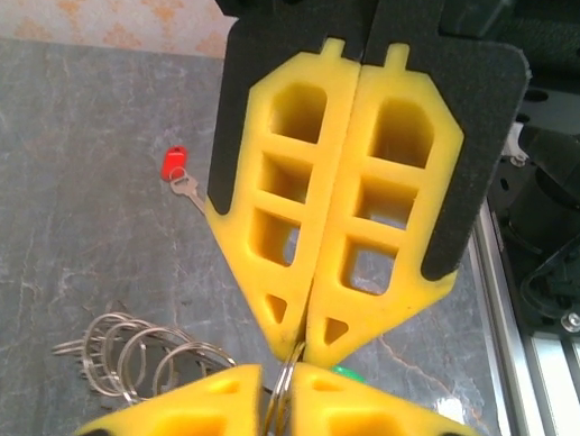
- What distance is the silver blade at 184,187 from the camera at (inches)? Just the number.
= 16.5
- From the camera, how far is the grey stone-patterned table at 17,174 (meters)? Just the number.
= 0.418
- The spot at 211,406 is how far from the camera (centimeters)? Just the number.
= 7.1
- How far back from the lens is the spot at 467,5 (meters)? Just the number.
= 0.071
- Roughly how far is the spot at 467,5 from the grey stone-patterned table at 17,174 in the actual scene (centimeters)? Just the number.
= 45.7
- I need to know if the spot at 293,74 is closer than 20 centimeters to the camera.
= Yes.
